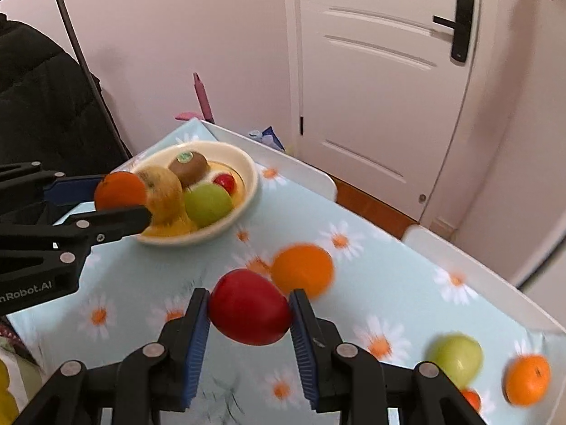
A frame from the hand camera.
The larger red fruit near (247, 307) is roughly 3.6cm across.
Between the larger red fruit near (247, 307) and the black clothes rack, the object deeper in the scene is the black clothes rack.
